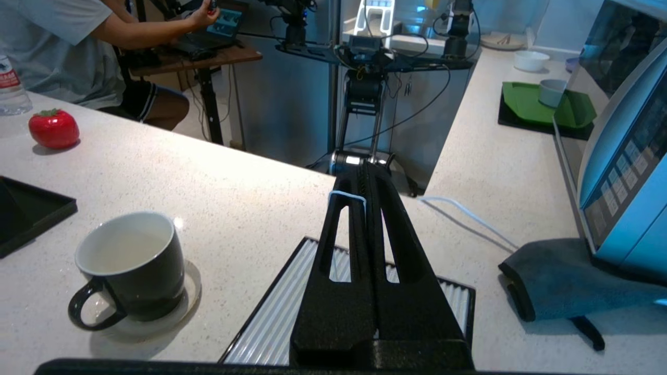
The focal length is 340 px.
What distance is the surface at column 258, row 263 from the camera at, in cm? approximately 44.1 cm
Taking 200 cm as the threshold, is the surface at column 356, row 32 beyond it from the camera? nope
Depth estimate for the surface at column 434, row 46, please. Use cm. approximately 131.5 cm
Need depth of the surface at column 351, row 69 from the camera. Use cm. approximately 133.6 cm
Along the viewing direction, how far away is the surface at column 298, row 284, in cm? approximately 23.1 cm
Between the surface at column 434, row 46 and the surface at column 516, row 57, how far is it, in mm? approximately 302 mm
